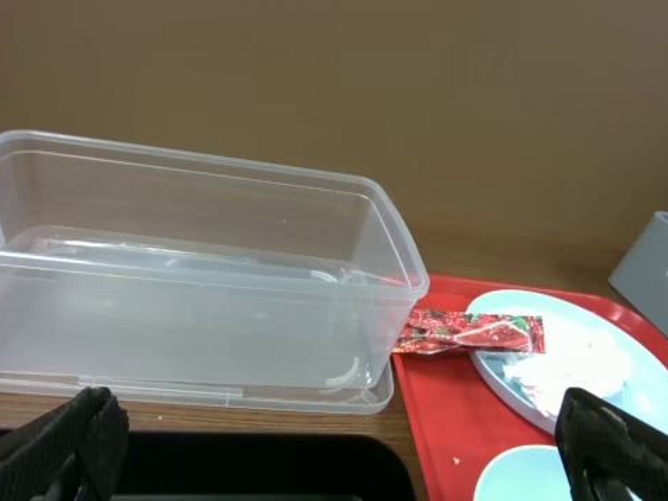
Input: Taking 60 cm as the threshold, is the spot at (457, 340) beyond it from the camera?
A. No
B. Yes
Output: A. No
Input: Estimate how far from the lens the spot at (475, 73) is.
A. 407.4 cm
B. 209.8 cm
C. 108.1 cm
D. 55.7 cm
Output: D. 55.7 cm
Input: Estimate the camera's range to the spot at (585, 430).
A. 8.3 cm
B. 13.8 cm
Output: A. 8.3 cm
Input: How far is the spot at (427, 74) from me, looking through this camera?
A. 230.6 cm
B. 55.2 cm
C. 471.4 cm
D. 112.8 cm
Output: B. 55.2 cm
